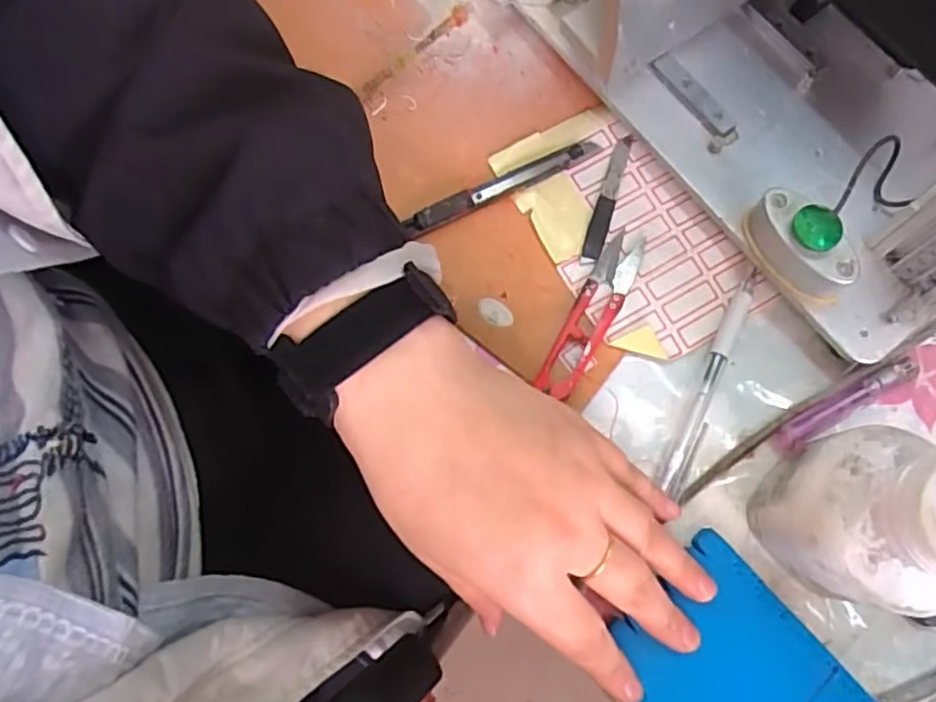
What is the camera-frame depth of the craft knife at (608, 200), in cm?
36.9
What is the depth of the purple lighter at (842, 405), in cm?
33.2
